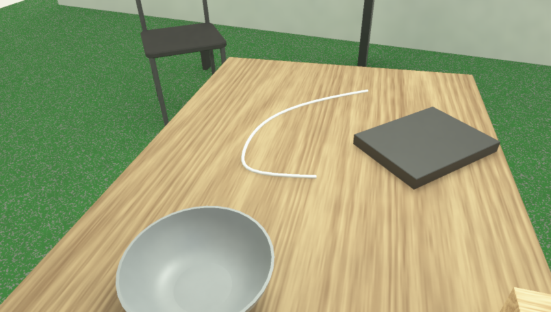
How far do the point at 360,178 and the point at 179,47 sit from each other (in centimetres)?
170.6

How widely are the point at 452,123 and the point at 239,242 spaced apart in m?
0.434

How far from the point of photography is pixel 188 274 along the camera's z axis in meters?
0.434

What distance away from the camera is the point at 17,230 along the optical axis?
1604 millimetres

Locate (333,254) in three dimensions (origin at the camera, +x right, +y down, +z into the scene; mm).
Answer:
(70, 118, 457)

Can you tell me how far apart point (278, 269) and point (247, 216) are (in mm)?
71

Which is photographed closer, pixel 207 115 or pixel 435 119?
pixel 435 119

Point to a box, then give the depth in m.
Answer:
(425, 145), 0.601 m

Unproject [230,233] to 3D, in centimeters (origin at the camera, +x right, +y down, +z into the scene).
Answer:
(-5.3, 9.2, 45.7)

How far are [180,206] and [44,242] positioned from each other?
4.345ft

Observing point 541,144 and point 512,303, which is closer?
point 512,303

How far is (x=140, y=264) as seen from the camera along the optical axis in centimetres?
41.7

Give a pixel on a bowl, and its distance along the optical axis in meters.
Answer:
(196, 263), 0.446 meters

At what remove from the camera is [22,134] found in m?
2.227

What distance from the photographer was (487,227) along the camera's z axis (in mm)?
486

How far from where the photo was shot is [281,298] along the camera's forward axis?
0.410 m

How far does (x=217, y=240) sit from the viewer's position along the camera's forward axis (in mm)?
459

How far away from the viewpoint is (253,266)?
1.395 feet

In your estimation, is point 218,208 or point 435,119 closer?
point 218,208
